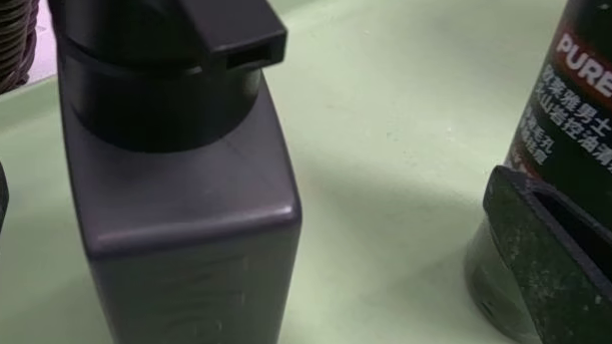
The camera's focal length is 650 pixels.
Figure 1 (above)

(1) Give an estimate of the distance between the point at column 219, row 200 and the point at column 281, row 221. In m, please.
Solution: 0.01
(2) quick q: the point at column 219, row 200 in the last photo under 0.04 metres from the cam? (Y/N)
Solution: N.
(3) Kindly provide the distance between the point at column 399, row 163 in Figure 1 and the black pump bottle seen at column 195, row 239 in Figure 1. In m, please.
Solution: 0.15
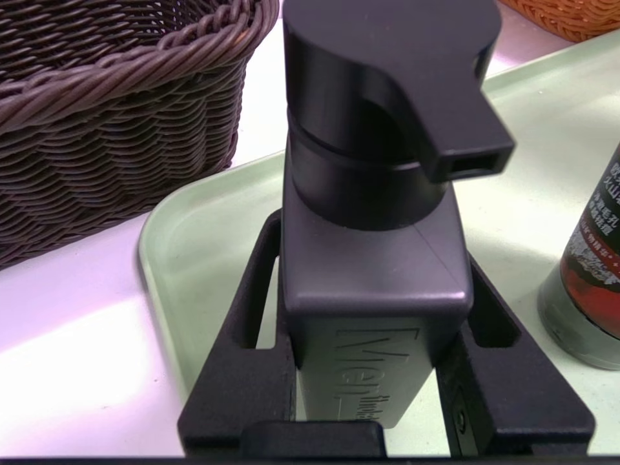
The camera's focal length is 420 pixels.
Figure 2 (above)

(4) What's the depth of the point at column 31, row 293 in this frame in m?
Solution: 0.21
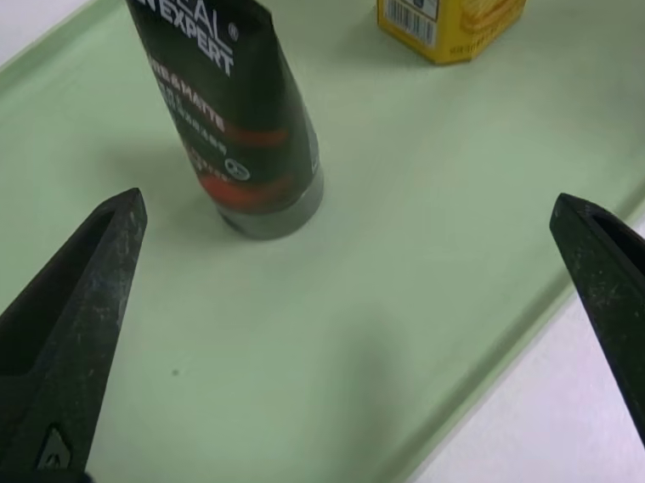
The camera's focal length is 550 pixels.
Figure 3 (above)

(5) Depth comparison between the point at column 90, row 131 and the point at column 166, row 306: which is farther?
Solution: point at column 90, row 131
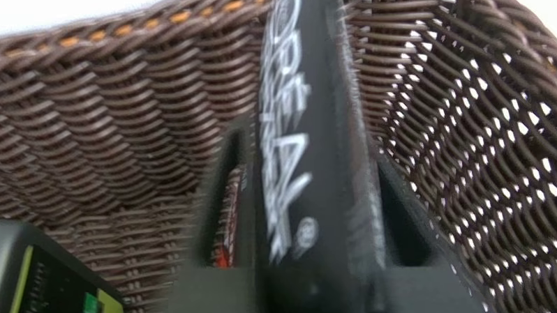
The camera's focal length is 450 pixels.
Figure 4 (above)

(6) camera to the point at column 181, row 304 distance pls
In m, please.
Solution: 0.08
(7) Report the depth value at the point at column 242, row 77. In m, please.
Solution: 0.19
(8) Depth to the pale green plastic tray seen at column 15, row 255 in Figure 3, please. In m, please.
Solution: 0.24
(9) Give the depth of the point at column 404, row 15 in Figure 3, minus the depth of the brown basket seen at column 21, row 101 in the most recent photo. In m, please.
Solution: 0.08
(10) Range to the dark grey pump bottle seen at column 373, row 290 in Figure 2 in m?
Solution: 0.08
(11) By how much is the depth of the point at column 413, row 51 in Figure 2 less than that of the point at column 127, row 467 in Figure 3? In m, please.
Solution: 0.14
